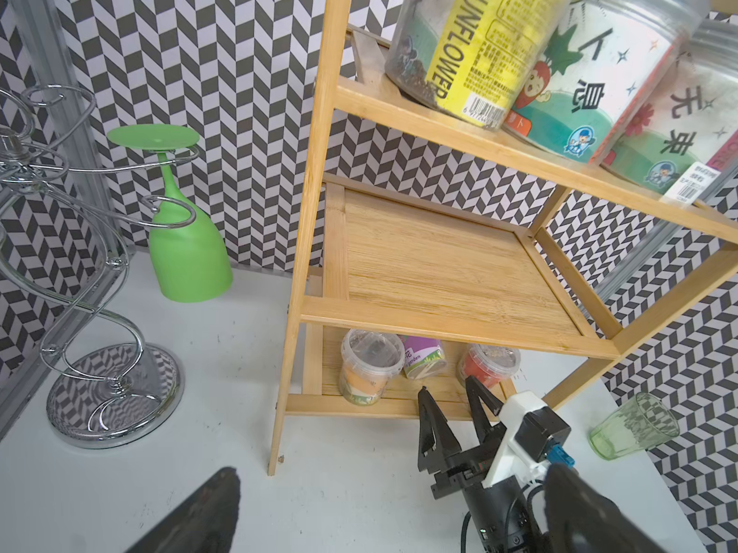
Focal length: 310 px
how much further back is the point at (664, 433) compared to the point at (440, 268)
Use cm.
19.3

What is the distance between the camera and the point at (384, 237)? Use cm.
33.7

What distance separates the point at (508, 305) from the camera? Use cm.
31.6

How much is the distance from the point at (440, 268) to the point at (149, 99)? Use cm.
52.1

Find out if the point at (709, 349) is farther than 130 centimeters from the camera
Reply YES or NO.
NO.

If I'm looking through this camera, how far away is the point at (296, 179)? Use cm.
60.9

Less than 30 centimeters from the camera: is that where the point at (149, 99) is? Reply YES or NO.
NO.

